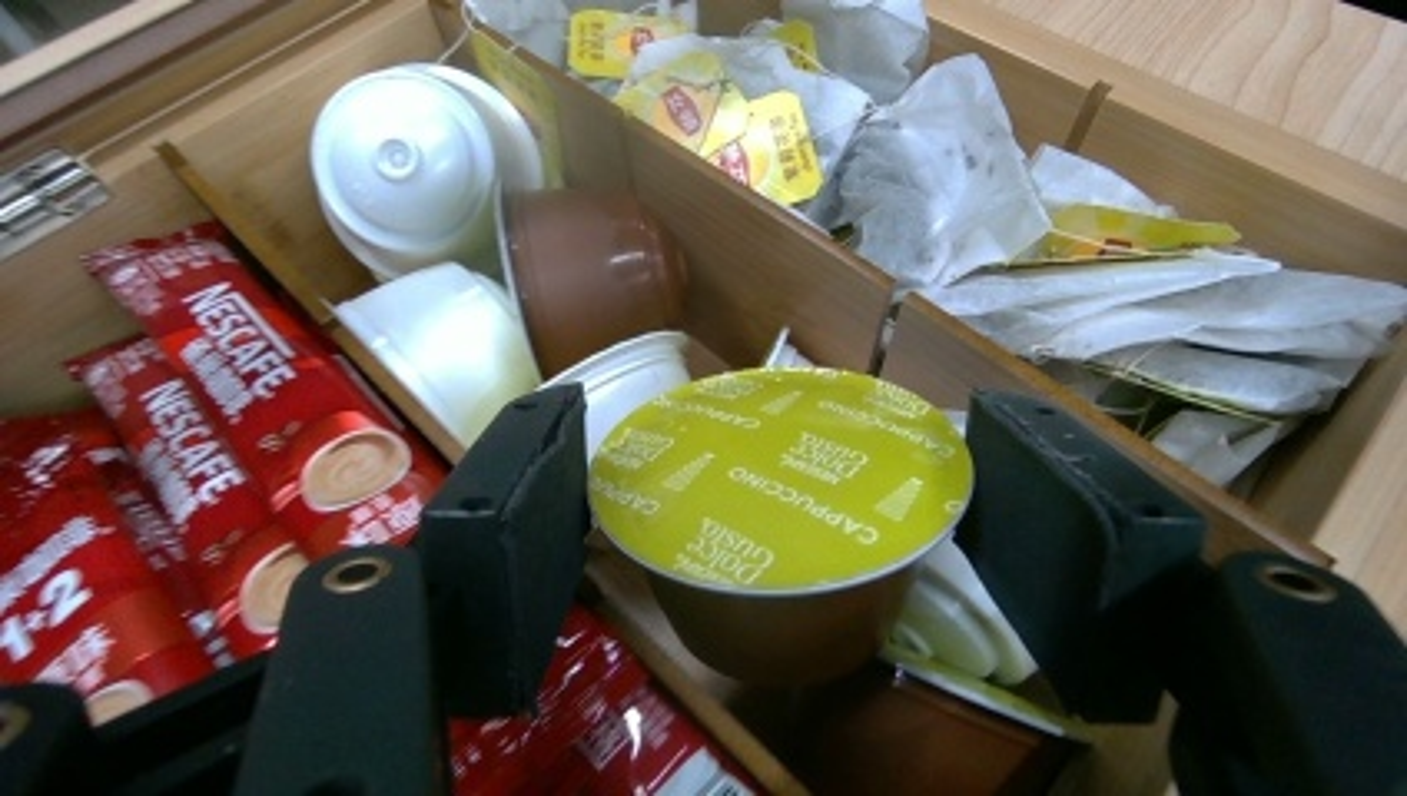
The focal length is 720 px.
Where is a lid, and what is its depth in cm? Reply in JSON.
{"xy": [784, 475], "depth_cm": 8.5}
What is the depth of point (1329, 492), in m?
0.103
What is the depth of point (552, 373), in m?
0.142
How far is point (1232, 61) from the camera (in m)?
0.257
